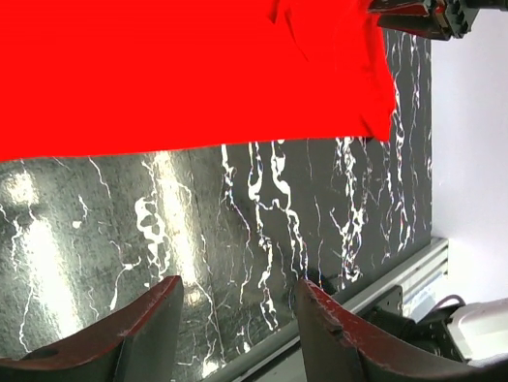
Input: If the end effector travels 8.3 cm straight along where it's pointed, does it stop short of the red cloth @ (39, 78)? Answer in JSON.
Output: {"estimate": true}
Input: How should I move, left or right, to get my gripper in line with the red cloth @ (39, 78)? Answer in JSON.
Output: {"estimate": "left"}
